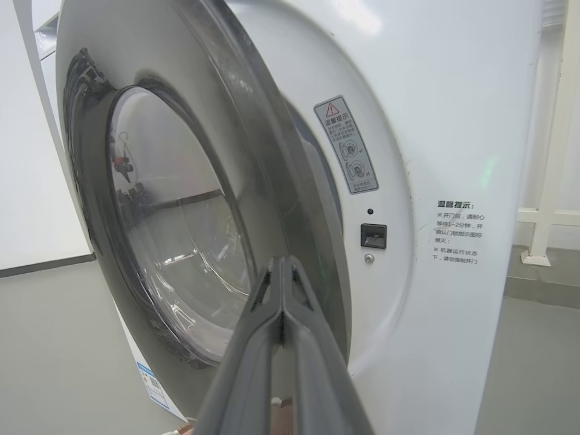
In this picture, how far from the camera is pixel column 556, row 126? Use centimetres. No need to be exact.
Approx. 82 centimetres
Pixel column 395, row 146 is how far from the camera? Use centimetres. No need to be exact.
Approx. 22 centimetres
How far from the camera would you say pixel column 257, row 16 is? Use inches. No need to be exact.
Approx. 9 inches
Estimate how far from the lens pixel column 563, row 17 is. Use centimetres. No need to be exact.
Approx. 75 centimetres
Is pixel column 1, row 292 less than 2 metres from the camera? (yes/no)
Yes
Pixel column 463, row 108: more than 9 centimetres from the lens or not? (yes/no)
Yes
